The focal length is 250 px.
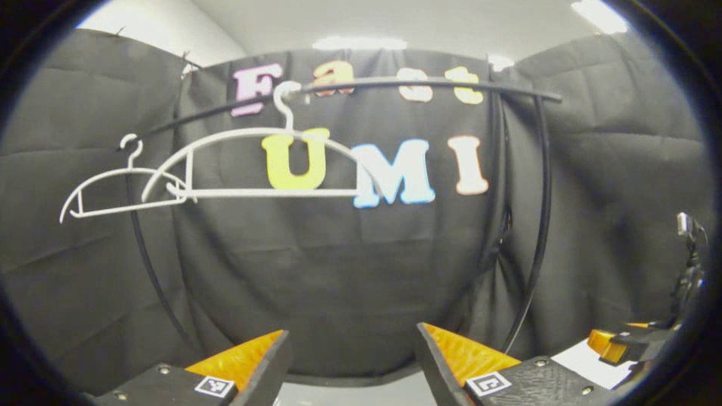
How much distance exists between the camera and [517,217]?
853 mm

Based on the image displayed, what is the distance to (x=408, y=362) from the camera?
0.968 metres

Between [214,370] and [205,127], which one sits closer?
[214,370]

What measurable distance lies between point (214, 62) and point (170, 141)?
1675 mm

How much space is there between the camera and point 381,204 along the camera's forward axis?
0.942 metres

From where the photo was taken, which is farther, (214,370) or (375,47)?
(375,47)

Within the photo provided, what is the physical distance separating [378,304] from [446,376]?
947mm

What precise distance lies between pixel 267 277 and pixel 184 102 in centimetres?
121.5

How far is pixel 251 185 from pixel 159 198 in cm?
48.4

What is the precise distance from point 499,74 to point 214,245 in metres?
1.591

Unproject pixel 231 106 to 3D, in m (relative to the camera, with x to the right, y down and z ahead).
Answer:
(-0.207, -0.180, 0.324)

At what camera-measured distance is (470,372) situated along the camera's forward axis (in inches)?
3.36

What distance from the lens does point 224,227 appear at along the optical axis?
94.6cm

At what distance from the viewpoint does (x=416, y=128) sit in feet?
3.126

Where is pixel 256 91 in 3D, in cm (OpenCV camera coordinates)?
(-54.3, -67.8, 107.6)

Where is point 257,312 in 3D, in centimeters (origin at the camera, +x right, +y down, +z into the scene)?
(-47.4, 56.7, 93.7)

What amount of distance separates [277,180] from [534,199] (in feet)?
3.659

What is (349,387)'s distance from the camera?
2.845 ft

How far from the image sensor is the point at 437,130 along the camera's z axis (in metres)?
0.944

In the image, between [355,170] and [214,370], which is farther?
[355,170]

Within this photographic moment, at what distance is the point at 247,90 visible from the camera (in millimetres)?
1078
